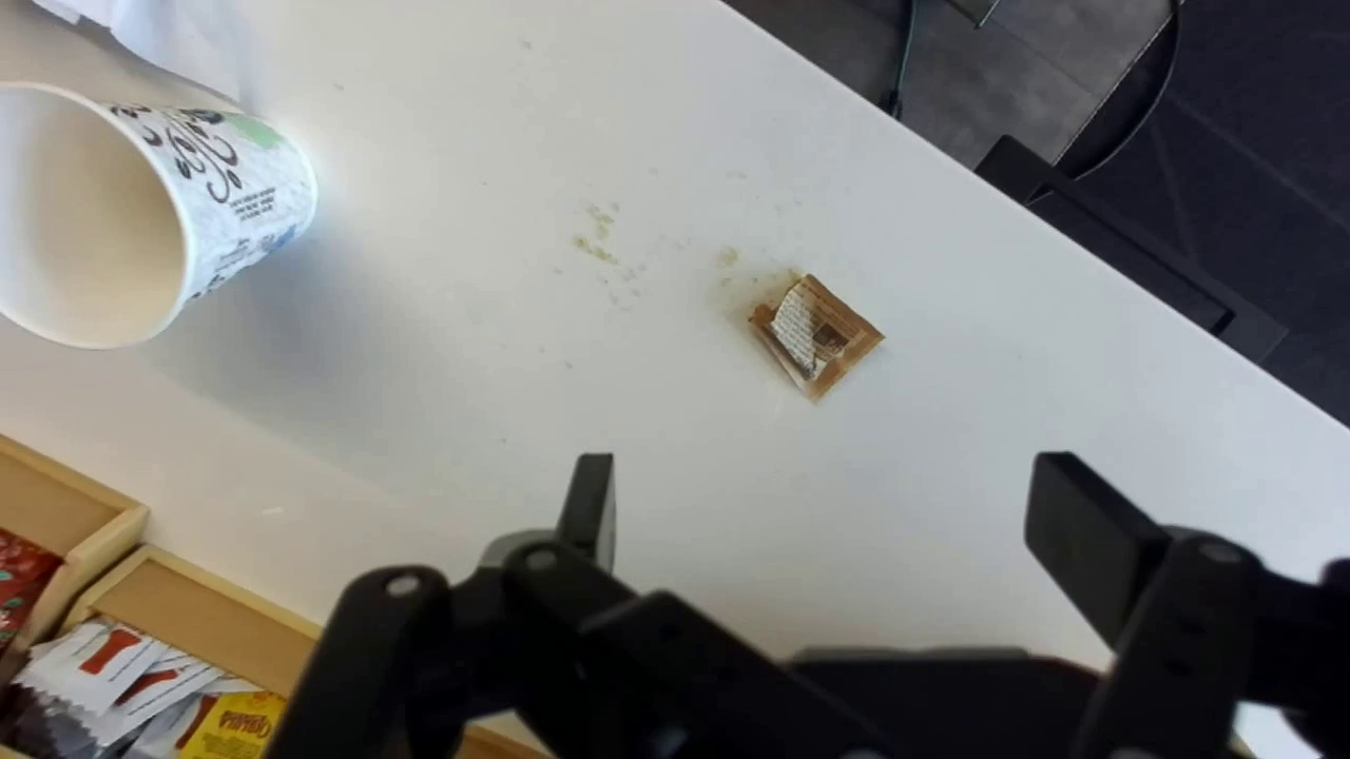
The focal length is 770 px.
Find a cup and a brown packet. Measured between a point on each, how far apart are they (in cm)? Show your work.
Cup: at (171, 159), depth ≈ 25.6 cm
Brown packet: at (813, 330), depth ≈ 36.6 cm
Difference in the image plane ≈ 23.6 cm
Depth difference = 36.6 - 25.6 = 11.0 cm
Distance = √(difference in the image plane² + depth difference²) = √(23.6² + 11.0²) = 26.0 cm
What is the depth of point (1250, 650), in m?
0.089
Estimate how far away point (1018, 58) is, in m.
0.995
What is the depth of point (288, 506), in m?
0.435
